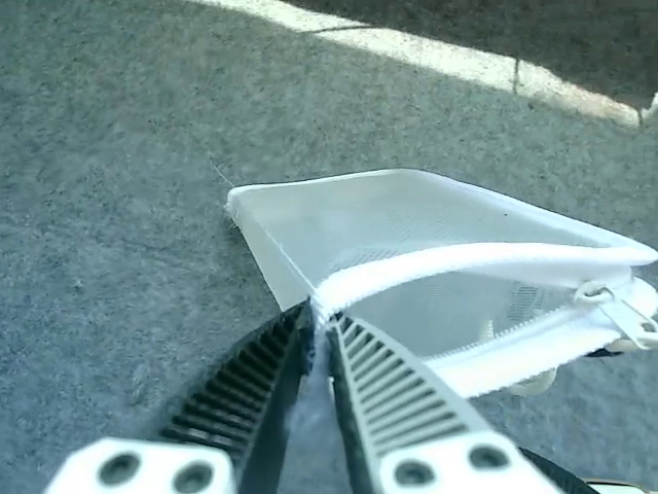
Give me the range from the camera to pixel (161, 115).
(a) 16 centimeters
(b) 8 centimeters
(c) 34 centimeters
-> (c) 34 centimeters
Distance of pixel (626, 161) from the lens?
(a) 68 centimeters
(b) 34 centimeters
-> (b) 34 centimeters
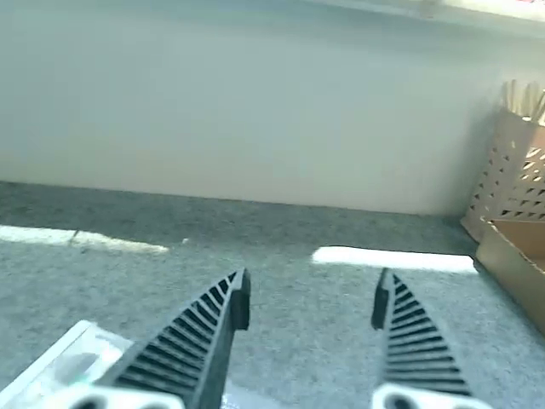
Give me the range from the camera to pixel (190, 342).
(a) 20 centimeters
(b) 14 centimeters
(c) 9 centimeters
(d) 6 centimeters
-> (c) 9 centimeters
Distance of the pouch at (69, 362) from the lens?
(a) 86 centimeters
(b) 39 centimeters
(c) 27 centimeters
(d) 58 centimeters
-> (c) 27 centimeters
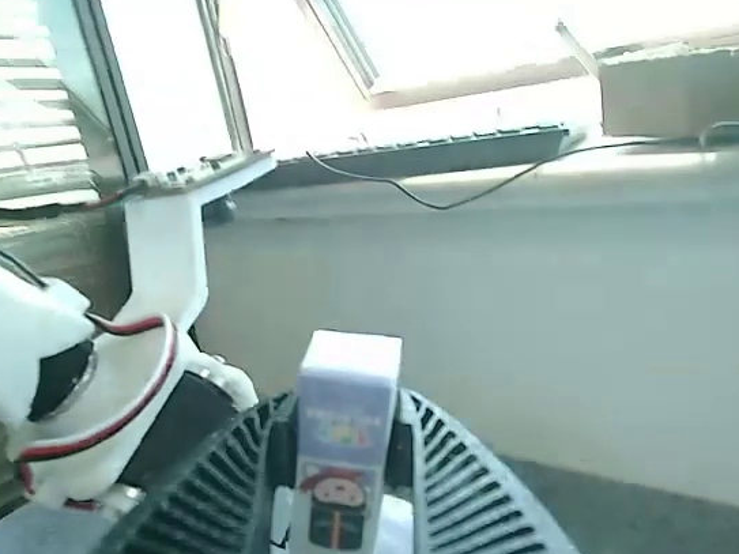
Give me the range from the camera to pixel (264, 143).
(a) 90 centimeters
(b) 157 centimeters
(c) 30 centimeters
(d) 52 centimeters
-> (a) 90 centimeters
Distance of pixel (267, 504) from the lens?
(a) 6 centimeters
(b) 15 centimeters
(c) 4 centimeters
(d) 10 centimeters
-> (d) 10 centimeters
